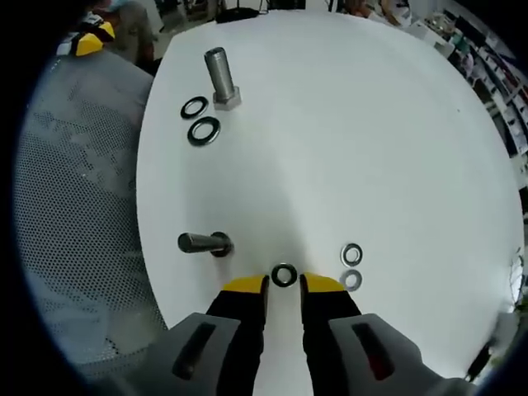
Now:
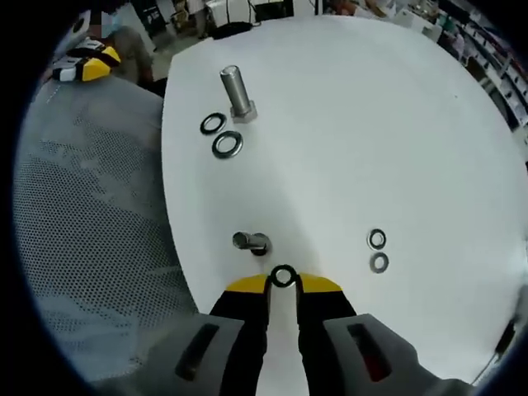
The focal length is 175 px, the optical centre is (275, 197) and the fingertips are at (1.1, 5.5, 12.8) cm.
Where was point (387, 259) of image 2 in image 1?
[360, 277]
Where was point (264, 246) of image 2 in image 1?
[224, 247]
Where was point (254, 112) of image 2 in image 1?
[238, 99]
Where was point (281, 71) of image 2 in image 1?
[276, 60]
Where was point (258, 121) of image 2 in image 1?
[241, 109]
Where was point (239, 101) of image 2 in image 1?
[222, 86]
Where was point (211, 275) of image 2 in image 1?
[170, 268]
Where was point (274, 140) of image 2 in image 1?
[253, 131]
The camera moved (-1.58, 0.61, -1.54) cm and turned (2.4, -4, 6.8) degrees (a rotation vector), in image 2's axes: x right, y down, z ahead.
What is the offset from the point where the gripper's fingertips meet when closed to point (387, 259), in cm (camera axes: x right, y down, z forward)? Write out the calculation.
Same point in image 1: (360, 277)
Lens distortion: large, but it mostly cancels out here
Corrected for the turn = (360, 277) rotated by (-2.4, 4, -6.8) degrees = (388, 277)
Disparity in y = 277 - 259 = 18 px
Pixels from centre = 277 - 197 = 80 px
Depth = (focal length * move down - pixels from centre * move ahead) / disparity = (175 * 0.61 - 80 * (-1.54)) / 18 = (106.75 - (-123.2)) / 18 = 229.95 / 18 = 12.8 cm
Right of the camera: about 10.1 cm
Down from the camera: about 5.7 cm
Offset = (right, down, depth) - fingertips = (10.1, 5.7, 12.8) - (1.1, 5.5, 12.8) = (9.0, 0.2, 0.0) cm
Between the fingers? no
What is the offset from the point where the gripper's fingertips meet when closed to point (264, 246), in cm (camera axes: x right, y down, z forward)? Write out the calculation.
Same point in image 1: (224, 247)
Lens distortion: too large to triangulate
Depth by eye: about 14.1 cm
Right of the camera = (x - centre x) * depth / focal length = (264 - 275) * 14.1 / 175 = -0.9 cm
Down from the camera = (y - centre y) * depth / focal length = (246 - 197) * 14.1 / 175 = 3.9 cm
Offset = (right, down, depth) - fingertips = (-0.9, 3.9, 14.1) - (1.1, 5.5, 12.8) = (-2.0, -1.6, 1.3) cm
Between the fingers? maybe
